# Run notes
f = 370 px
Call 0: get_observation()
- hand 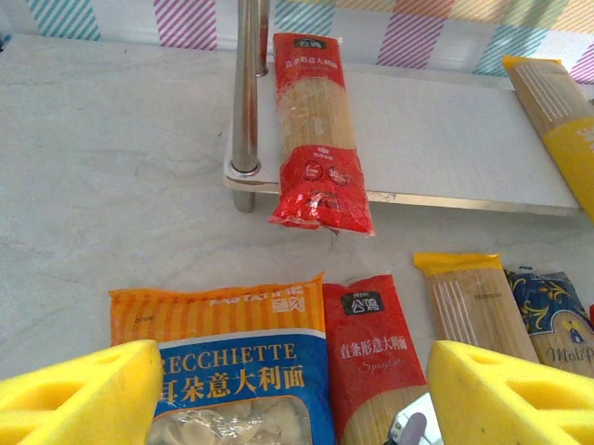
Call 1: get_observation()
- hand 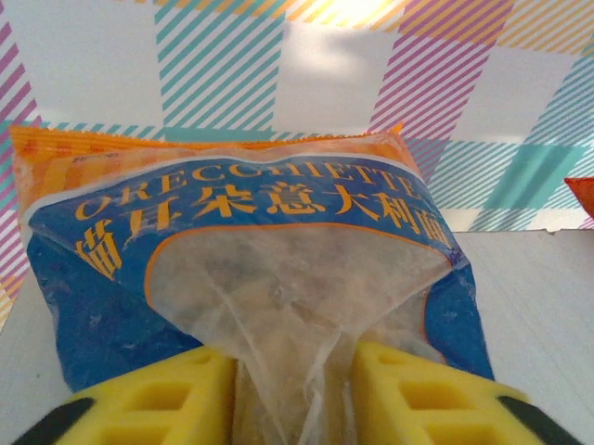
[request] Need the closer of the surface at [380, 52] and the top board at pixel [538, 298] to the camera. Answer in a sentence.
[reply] When the surface at [380, 52] and the top board at pixel [538, 298] are compared by distance to the camera, the closer is the top board at pixel [538, 298].
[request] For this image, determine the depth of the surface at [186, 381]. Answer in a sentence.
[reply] The surface at [186, 381] has a depth from the camera of 6.9 cm.
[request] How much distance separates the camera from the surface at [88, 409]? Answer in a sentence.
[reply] Relative to the camera, the surface at [88, 409] sits at a depth of 5.9 cm.
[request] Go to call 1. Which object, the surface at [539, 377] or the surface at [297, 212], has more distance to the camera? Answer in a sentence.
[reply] Seen from the camera, of the surface at [539, 377] and the surface at [297, 212] the further one is the surface at [539, 377].
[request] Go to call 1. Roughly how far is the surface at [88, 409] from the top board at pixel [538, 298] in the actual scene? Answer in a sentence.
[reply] The estimated distance from the top board at pixel [538, 298] to the surface at [88, 409] is 21.5 cm.
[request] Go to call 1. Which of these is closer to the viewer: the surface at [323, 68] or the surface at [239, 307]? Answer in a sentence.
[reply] When the surface at [323, 68] and the surface at [239, 307] are compared by distance to the camera, the closer is the surface at [239, 307].
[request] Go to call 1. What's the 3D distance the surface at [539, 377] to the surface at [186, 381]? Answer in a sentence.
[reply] The surface at [539, 377] and the surface at [186, 381] are 16.1 cm apart.
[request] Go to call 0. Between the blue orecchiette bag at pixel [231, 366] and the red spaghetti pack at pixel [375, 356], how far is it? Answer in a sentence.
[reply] In the real scene, the red spaghetti pack at pixel [375, 356] and the blue orecchiette bag at pixel [231, 366] are separated by 12.0 cm, point to point.
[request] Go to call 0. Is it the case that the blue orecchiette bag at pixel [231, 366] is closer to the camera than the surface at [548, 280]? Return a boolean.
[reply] true
